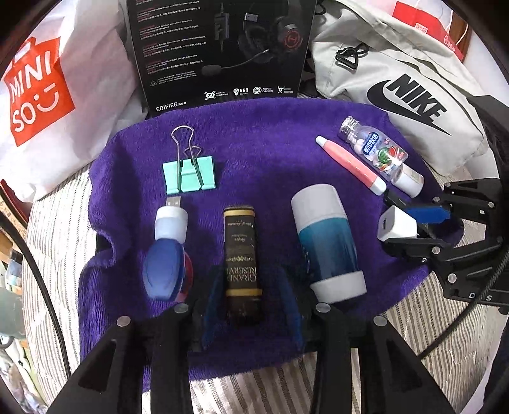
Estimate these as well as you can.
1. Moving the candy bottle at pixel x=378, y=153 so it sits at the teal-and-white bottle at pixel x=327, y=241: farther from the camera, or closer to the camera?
Closer
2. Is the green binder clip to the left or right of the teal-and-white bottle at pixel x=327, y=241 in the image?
Left
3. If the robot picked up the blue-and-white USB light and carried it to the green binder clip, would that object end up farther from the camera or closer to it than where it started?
Farther
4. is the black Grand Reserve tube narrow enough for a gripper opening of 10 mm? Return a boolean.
False
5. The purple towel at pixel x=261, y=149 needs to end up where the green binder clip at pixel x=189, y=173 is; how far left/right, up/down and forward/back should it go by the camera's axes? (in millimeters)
Left 59 mm, down 32 mm and back 34 mm
